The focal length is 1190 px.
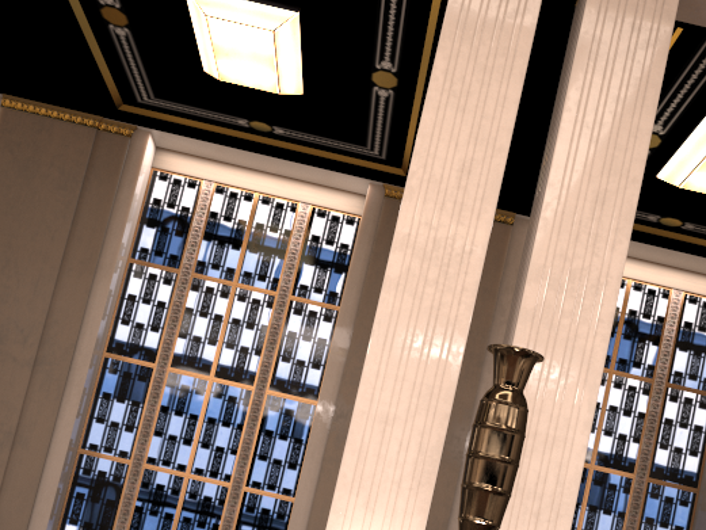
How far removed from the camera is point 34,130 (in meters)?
16.2

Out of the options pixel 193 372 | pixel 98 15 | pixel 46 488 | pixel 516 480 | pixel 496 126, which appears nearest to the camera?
pixel 516 480

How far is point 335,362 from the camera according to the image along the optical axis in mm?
15594

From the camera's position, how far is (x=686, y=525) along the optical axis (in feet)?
51.6

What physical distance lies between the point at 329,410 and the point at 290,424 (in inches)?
31.1

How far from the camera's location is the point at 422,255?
8.95 m

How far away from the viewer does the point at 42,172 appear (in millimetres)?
16074

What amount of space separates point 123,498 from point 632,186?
9068 millimetres

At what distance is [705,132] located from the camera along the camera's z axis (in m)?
12.5

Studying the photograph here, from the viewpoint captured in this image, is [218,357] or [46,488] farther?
[218,357]

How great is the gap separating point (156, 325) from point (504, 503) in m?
9.78

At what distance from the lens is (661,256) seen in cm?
1631

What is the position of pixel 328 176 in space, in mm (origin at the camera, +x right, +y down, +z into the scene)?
(-325, -1163, 16394)

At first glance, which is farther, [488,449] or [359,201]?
[359,201]

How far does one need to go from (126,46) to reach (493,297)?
218 inches

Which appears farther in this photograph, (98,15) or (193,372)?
(193,372)

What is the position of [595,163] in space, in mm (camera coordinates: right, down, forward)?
(1832, -755, 9163)

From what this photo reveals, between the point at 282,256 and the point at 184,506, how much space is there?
364 centimetres

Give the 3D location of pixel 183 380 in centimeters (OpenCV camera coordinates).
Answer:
(-228, 155, 1608)

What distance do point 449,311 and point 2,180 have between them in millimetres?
9051

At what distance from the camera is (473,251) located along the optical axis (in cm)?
896

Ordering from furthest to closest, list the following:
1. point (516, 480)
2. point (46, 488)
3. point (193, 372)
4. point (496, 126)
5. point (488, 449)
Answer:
point (193, 372) > point (46, 488) > point (496, 126) > point (516, 480) > point (488, 449)

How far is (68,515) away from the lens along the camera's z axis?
15572 millimetres
